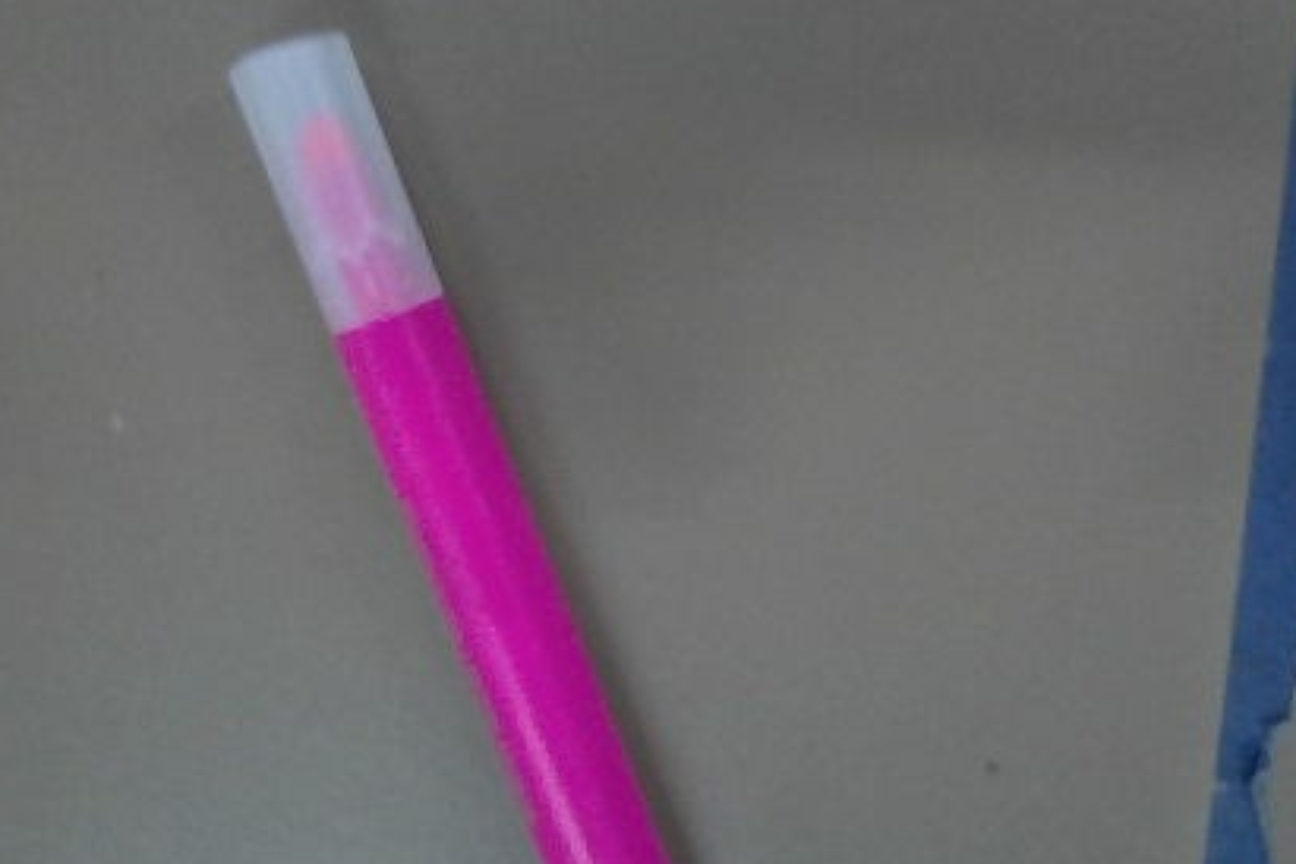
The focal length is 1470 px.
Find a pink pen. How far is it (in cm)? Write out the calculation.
Location: (304, 99)
Endpoints: (421, 539), (524, 498)
Size in pixels = √((524 - 421)² + (539 - 498)²) = 111 px
Physical size ≈ 1.4 cm
Depth = focal length · physical size / size in pixels = 1470 · 1.4 / 111 = 18.5 cm
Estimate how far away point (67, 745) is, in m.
0.20
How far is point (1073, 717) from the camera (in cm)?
20.3
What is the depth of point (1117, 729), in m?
0.20
